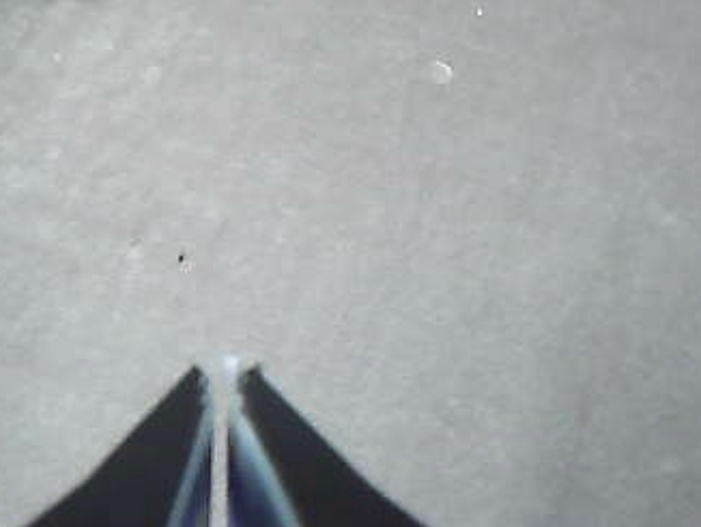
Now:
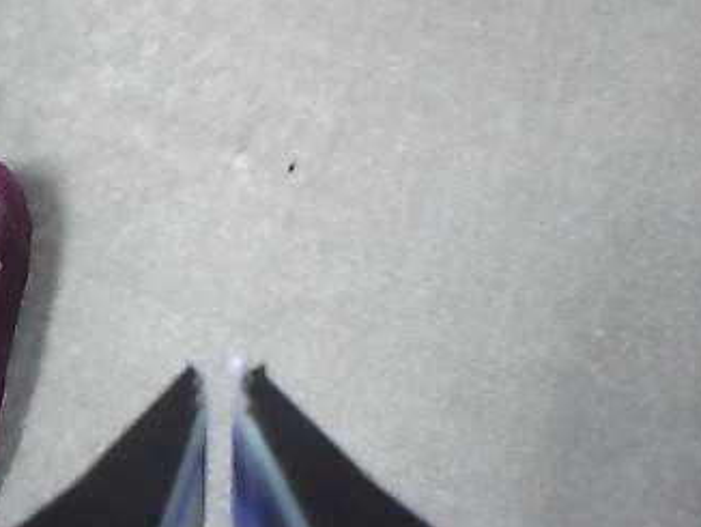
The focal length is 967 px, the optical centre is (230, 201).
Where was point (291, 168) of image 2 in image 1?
[181, 259]
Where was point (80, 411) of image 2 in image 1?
out of view
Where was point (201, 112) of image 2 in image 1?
[99, 209]
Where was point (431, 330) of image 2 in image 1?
[305, 402]
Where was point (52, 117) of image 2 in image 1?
out of view
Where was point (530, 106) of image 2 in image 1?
[393, 203]
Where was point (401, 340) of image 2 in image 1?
hidden
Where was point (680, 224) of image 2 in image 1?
[523, 305]
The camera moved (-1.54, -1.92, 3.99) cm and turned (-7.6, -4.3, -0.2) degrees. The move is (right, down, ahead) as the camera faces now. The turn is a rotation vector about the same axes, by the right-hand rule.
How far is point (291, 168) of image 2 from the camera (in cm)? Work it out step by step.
In image 1: (181, 259)
Lens distortion: small
With the camera's turn undone = (181, 259) rotated by (7.6, 4.3, 0.2) degrees = (254, 130)
Disparity in y = 130 - 168 = -38 px
Pixels from centre = 130 - 201 = -71 px
Depth = (focal length · move down - pixels from centre · move ahead) / disparity = (967 · (-1.92) - (-71) · 3.99) / (-38) = (-1856.64 - (-283.29)) / (-38) = -1573.35 / (-38) = 41.4 cm
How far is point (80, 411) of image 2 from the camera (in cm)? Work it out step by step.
In image 1: out of view, so can't triangulate
Estimated depth ≈ 37.4 cm
